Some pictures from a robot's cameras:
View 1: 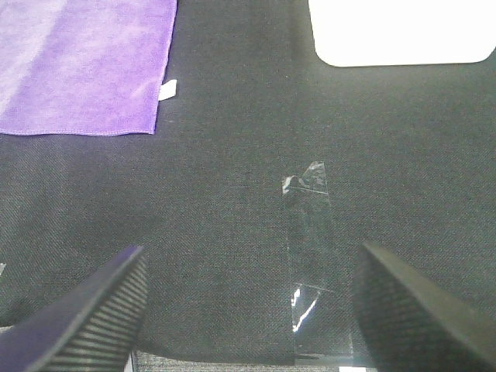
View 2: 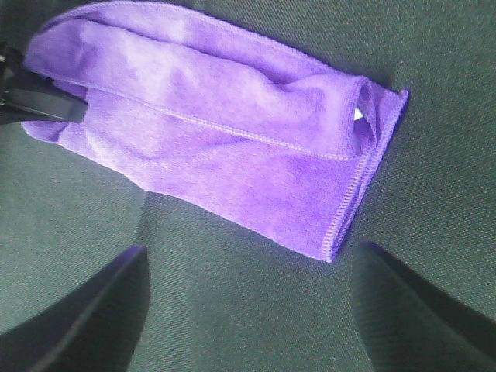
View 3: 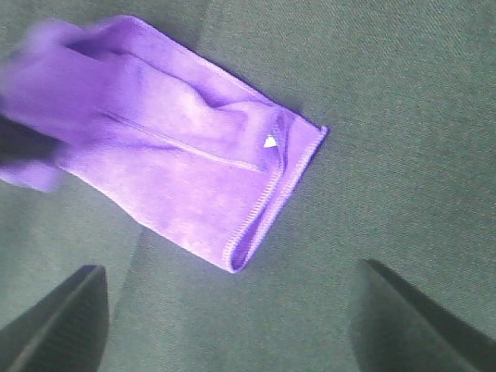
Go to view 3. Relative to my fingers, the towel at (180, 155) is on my left.
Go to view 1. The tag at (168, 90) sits 45 centimetres from the camera.
